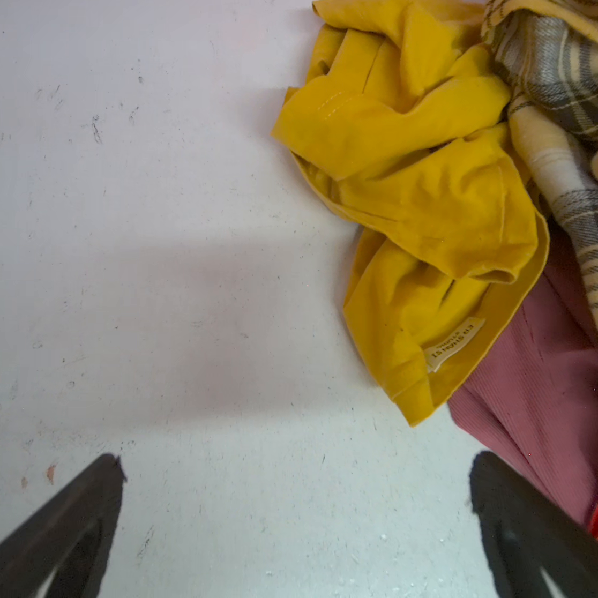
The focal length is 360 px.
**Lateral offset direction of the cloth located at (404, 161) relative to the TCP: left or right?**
To grasp the cloth located at (404, 161), the jaws have to slide right.

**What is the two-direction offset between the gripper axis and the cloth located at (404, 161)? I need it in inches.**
To line the gripper up with the cloth located at (404, 161) in its own frame, it should move 2.6 in to the right and 1.9 in up.

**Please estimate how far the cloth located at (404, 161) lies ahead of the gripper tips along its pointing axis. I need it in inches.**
The forward offset of the cloth located at (404, 161) from the gripper's fingertips along the gripper's axis is 5.7 in.

